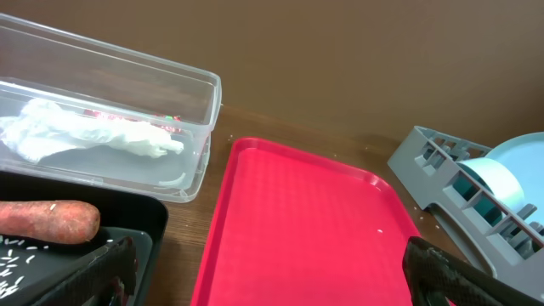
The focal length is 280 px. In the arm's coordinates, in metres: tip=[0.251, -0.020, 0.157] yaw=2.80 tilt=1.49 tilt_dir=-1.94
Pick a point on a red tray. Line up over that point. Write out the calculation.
Red tray: pixel (312, 229)
Where the gripper would land: below the picture
Error right in the picture ≈ 0.111 m
Error up in the picture ≈ 0.196 m
Picture right, in the arm's axes = (cos(yaw), sin(yaw)) = (cos(2.80), sin(2.80)) = (-0.942, 0.335)
Picture up, in the arm's axes = (-sin(yaw), cos(yaw)) = (-0.335, -0.942)
Move = error right · picture right + error up · picture up = 0.111 · (-0.942, 0.335) + 0.196 · (-0.335, -0.942) = (-0.170, -0.147) m
Target = tip + move = (0.251, -0.020) + (-0.170, -0.147) = (0.081, -0.167) m
Length of the move = √((-0.170)² + (-0.147)²) = 0.225 m
Lined up before the move (within 0.02 m)? 0.225 ≥ 0.02, so no
